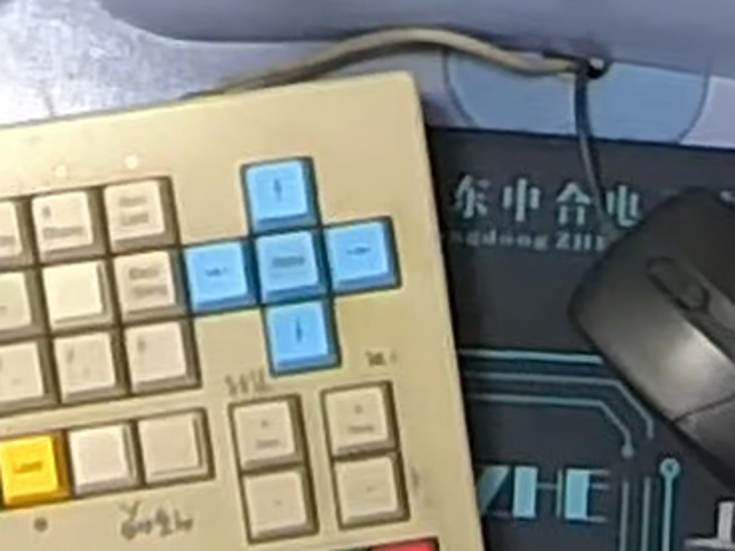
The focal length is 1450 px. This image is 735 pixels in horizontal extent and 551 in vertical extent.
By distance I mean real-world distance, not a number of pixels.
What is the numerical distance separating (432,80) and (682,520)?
0.481 ft

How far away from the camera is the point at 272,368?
38.9 cm

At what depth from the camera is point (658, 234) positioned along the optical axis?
1.324 feet

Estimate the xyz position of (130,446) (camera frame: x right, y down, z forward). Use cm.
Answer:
(-6.3, 4.5, 39.0)

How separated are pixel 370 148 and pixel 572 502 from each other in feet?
0.39

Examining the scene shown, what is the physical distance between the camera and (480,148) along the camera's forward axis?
418 mm

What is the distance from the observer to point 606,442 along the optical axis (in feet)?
1.37

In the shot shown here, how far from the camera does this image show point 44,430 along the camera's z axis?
388mm

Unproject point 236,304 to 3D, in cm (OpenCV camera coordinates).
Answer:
(-3.4, 0.8, 38.7)

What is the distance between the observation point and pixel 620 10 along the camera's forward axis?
419 mm

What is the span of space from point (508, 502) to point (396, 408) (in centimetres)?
5.0

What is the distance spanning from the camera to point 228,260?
0.39 meters

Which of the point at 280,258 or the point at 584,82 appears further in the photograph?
the point at 584,82

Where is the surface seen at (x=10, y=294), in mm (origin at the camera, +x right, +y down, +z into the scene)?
(-93, 5, 386)

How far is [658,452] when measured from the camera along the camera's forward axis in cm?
41.5

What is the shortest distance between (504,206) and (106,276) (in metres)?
0.12

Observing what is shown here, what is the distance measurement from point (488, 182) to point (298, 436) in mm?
92

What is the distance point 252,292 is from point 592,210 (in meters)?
0.10

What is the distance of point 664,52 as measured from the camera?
423 millimetres
